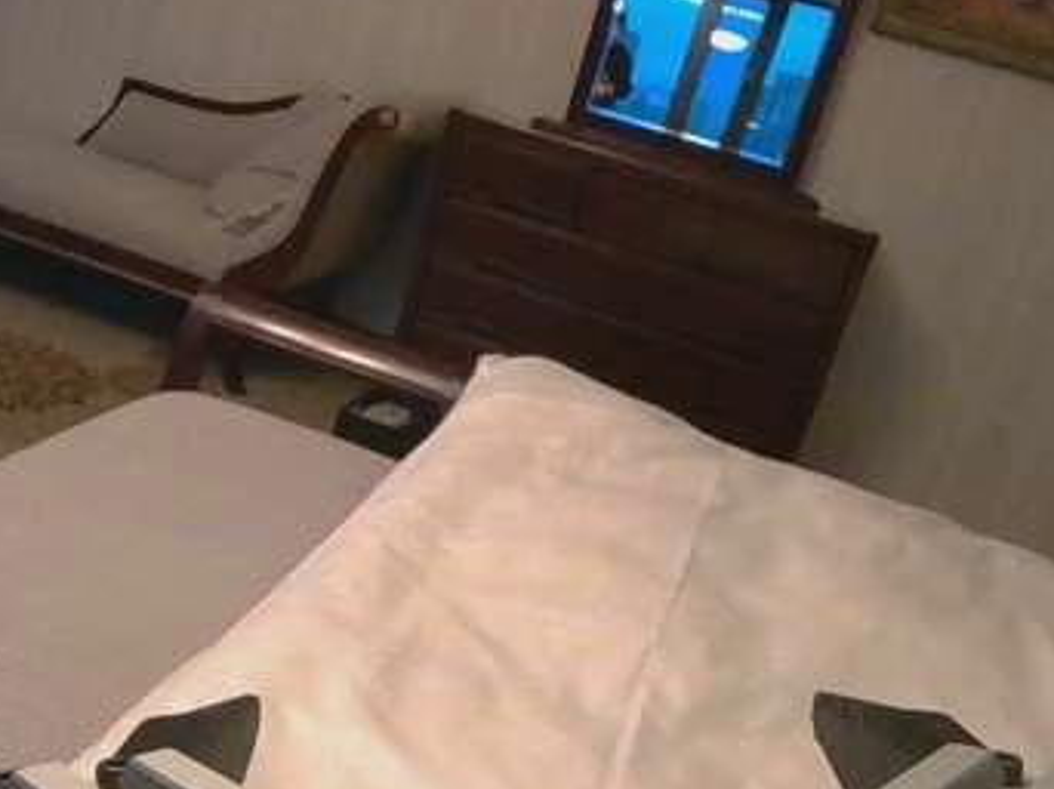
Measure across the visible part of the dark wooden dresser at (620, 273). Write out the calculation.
Actual span: about 113.3 cm
Edges: (425, 214), (838, 340)
Span in pixels = sqrt((838 - 425)^2 + (340 - 214)^2) = 432 px
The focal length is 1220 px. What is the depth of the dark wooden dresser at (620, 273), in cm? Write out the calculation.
Distance = focal length * actual span / span in pixels = 1220 * 113.3 / 432 = 320.0 cm
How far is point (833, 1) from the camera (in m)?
3.36
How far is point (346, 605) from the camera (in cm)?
96.6
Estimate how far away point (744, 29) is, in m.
3.43
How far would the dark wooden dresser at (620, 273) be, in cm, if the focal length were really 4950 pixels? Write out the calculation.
Distance = focal length * actual span / span in pixels = 4950 * 113.3 / 432 = 1298.2 cm
